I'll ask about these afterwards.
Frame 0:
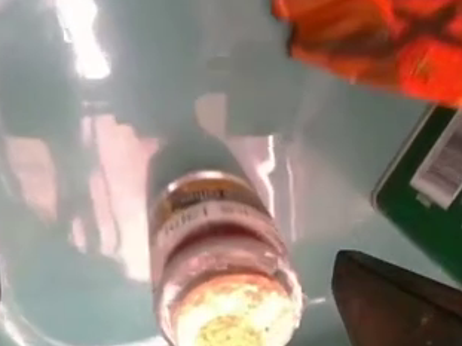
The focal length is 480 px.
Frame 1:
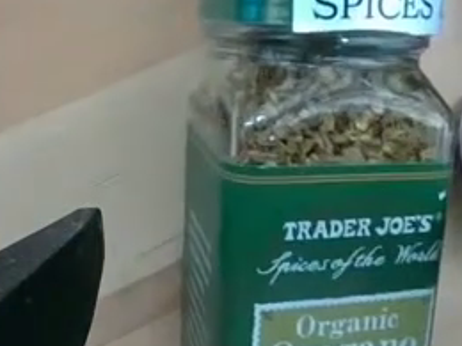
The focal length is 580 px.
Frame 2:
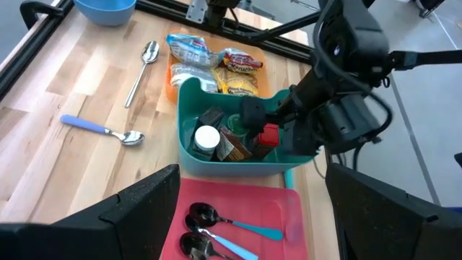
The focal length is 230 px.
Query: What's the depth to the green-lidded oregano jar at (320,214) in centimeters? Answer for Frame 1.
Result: 9.0 cm
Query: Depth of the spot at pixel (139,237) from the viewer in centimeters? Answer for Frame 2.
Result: 6.9 cm
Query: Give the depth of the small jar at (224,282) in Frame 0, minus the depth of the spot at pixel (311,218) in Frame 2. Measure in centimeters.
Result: -40.6 cm
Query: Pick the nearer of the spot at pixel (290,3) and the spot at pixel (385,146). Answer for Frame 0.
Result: the spot at pixel (290,3)
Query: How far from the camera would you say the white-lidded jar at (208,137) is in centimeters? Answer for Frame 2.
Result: 41.6 cm
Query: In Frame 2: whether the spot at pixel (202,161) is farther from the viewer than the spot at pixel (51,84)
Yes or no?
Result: no
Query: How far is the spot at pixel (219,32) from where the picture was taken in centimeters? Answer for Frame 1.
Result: 9.4 cm
